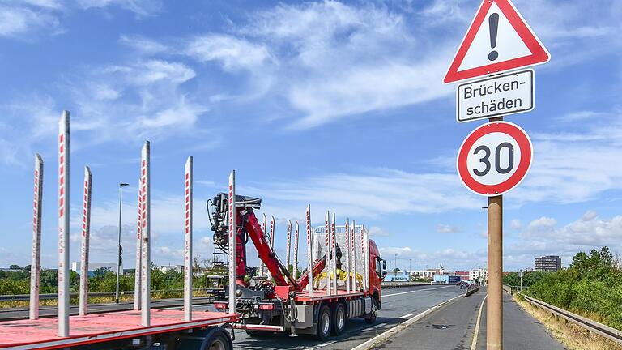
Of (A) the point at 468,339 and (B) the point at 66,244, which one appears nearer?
(B) the point at 66,244

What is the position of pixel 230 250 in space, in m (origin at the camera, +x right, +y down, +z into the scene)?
(-1.47, 1.38, 10.42)

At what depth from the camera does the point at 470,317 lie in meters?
24.5

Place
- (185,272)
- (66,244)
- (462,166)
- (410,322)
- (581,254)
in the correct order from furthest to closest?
(581,254) > (410,322) > (185,272) > (66,244) > (462,166)

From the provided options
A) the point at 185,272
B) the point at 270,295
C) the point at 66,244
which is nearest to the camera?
the point at 66,244

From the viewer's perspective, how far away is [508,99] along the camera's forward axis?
412cm

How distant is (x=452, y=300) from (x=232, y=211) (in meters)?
36.4

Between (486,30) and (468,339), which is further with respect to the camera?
(468,339)

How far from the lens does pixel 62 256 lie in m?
5.74

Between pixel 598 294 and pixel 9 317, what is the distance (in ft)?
77.9

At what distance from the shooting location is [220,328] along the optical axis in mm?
9633

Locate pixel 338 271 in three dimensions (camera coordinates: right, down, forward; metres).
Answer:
(0.99, 3.51, 20.94)

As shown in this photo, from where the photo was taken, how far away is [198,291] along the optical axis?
1692 inches

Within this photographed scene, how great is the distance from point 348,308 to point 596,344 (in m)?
7.40

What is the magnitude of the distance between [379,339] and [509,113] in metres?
10.7

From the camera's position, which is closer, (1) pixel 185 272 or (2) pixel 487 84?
(2) pixel 487 84

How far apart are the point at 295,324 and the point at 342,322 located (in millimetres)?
3157

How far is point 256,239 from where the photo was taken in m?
16.3

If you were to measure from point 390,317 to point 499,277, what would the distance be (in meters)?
22.2

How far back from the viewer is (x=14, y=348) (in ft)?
18.6

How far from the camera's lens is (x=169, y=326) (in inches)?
316

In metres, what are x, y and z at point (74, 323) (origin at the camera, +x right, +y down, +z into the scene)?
(-3.22, 2.03, 7.80)

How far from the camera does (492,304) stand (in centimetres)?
411
